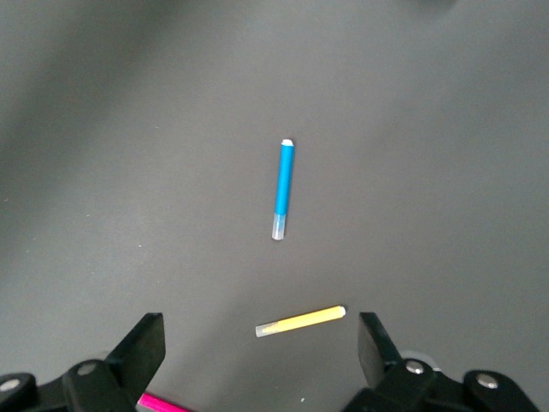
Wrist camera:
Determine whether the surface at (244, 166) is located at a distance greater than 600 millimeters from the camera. no
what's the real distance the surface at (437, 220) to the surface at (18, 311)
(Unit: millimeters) Roughly 620 millimeters.
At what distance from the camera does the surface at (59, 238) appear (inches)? It's roughly 18.3 inches from the lens.
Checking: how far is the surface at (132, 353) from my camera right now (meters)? It's roughly 0.119 meters from the lens.
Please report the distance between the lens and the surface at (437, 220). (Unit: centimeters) Somewhere near 45.4 centimeters.
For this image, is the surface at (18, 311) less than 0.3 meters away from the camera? no
